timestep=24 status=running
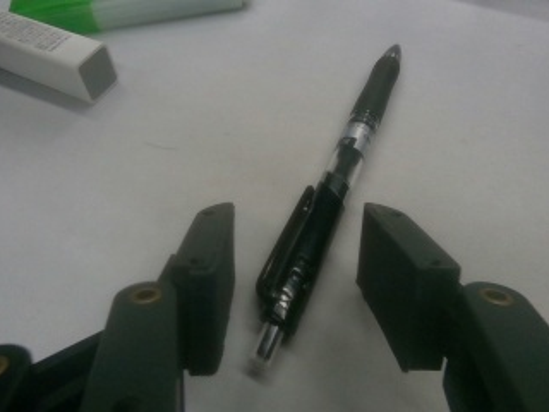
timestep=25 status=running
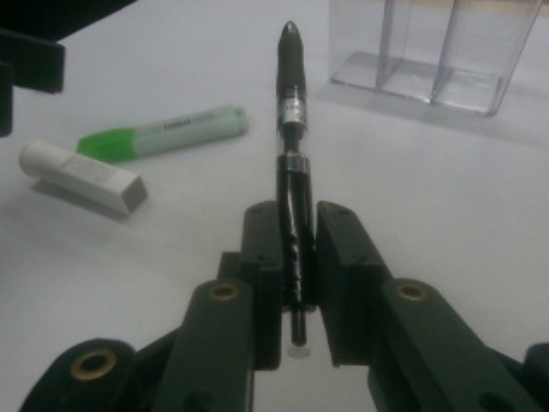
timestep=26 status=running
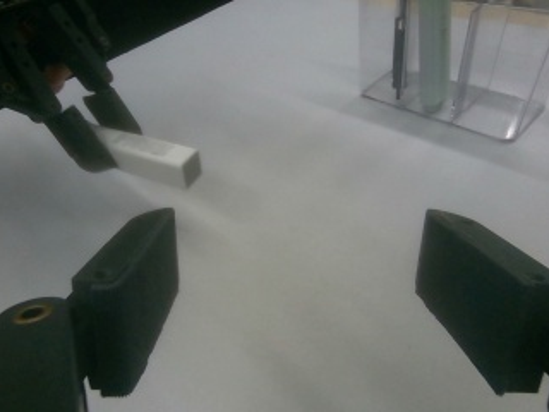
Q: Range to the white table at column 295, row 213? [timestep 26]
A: 24.2 centimetres
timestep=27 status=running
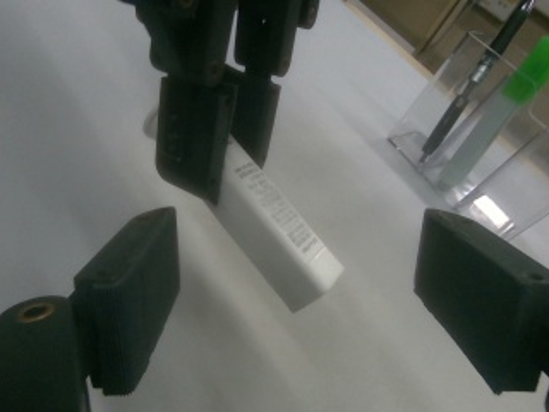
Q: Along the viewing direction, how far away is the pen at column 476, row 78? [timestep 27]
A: 26.7 centimetres
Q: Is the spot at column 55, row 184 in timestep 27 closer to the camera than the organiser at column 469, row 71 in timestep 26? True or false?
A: true
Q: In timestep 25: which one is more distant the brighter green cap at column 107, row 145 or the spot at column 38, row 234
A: the brighter green cap at column 107, row 145
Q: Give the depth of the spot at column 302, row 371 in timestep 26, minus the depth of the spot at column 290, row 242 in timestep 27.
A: 4.5 centimetres
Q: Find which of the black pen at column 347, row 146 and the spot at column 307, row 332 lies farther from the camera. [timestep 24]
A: the black pen at column 347, row 146
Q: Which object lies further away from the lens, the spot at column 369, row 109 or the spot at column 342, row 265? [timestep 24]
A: the spot at column 369, row 109
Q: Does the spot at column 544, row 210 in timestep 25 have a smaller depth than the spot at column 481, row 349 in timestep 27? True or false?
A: false
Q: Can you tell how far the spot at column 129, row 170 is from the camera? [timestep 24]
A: 13.8 centimetres
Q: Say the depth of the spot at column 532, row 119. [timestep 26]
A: 25.9 centimetres
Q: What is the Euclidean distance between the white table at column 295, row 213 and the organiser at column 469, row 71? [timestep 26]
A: 14.6 centimetres
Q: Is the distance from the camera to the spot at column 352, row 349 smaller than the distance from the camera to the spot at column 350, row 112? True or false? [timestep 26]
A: true
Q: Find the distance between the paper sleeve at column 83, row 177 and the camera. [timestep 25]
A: 22.1 centimetres
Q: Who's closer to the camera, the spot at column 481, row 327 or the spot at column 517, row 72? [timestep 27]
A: the spot at column 481, row 327
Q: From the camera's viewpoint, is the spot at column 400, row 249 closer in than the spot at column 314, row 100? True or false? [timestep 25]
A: true
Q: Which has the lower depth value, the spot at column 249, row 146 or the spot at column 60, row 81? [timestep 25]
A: the spot at column 60, row 81
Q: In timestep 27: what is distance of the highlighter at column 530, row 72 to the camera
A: 24.7 centimetres
